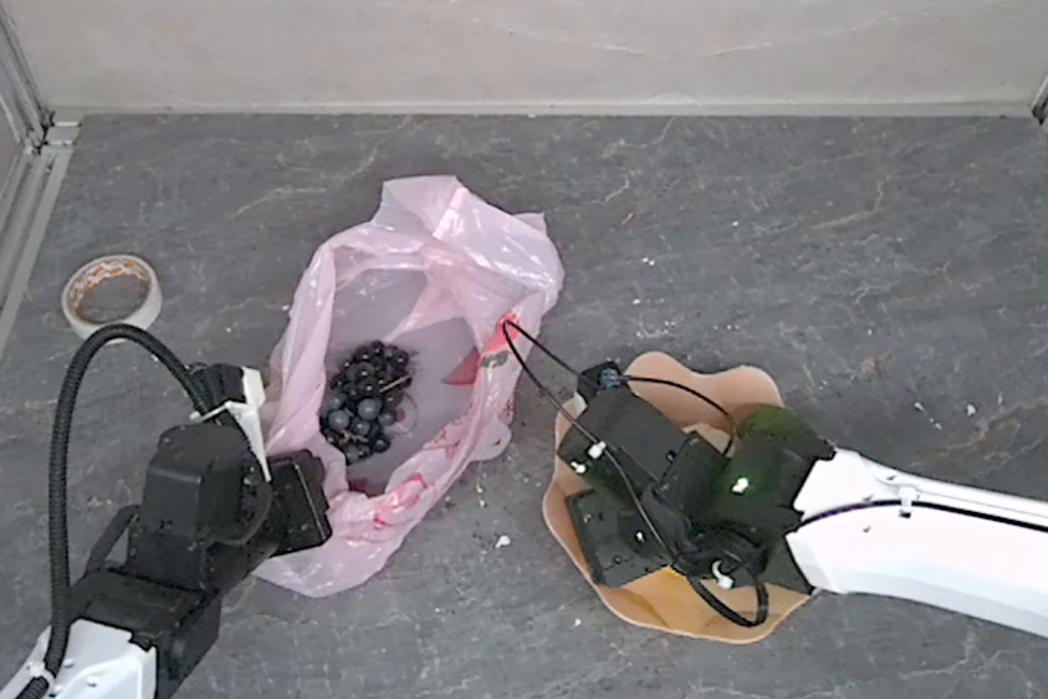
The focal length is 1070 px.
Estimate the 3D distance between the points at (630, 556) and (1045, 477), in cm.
44.3
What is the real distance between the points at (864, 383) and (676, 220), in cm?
25.1
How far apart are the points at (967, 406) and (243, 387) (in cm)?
65.9
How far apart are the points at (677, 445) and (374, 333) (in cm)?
45.0
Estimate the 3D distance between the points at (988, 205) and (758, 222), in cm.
25.2
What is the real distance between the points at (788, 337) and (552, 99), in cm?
39.4
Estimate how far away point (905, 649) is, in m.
0.858
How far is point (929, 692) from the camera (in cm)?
83.8
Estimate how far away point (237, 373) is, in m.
0.799
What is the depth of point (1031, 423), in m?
0.991
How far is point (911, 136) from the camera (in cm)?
121.6
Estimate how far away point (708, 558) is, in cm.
60.5
